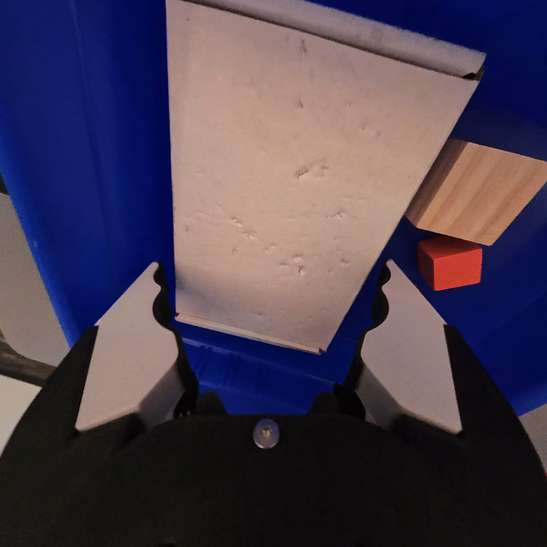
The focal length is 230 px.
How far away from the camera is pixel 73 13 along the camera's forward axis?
6.1 cm

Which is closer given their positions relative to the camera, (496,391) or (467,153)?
(496,391)

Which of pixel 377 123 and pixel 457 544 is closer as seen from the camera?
pixel 457 544

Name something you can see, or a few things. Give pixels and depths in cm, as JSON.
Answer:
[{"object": "shut white mailer box", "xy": [290, 177], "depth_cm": 9.7}, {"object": "red cube", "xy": [449, 263], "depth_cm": 13.8}, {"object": "blue bin", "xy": [89, 148], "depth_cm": 7.8}, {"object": "wooden cube", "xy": [476, 195], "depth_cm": 10.4}]

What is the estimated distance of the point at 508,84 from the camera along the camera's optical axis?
0.111 metres

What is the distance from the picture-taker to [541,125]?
117 mm

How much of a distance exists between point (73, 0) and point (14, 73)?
2.6 cm

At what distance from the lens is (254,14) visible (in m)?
0.073

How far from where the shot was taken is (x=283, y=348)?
0.189 metres

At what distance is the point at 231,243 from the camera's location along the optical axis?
0.117m

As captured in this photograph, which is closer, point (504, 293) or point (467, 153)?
point (467, 153)

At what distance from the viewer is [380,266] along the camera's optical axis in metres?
0.173

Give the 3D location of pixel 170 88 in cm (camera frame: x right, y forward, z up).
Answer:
(-3.8, 8.4, 6.8)

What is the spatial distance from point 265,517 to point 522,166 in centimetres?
14.7

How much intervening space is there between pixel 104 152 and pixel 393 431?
0.424 feet

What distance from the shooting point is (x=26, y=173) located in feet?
0.218

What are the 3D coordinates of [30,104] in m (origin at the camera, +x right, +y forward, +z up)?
(-0.064, 0.060, 0.044)

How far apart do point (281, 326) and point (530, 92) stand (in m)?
0.173
